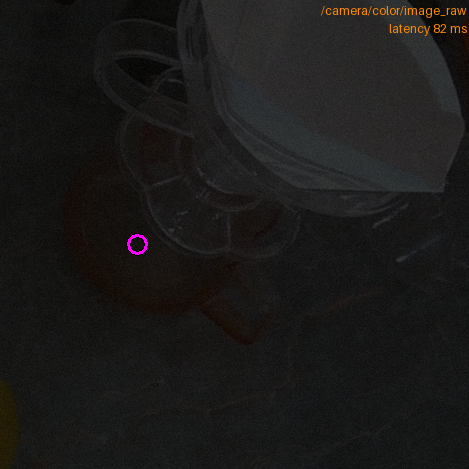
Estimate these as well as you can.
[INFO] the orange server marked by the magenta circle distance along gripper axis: 199 millimetres
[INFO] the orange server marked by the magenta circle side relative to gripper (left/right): Left
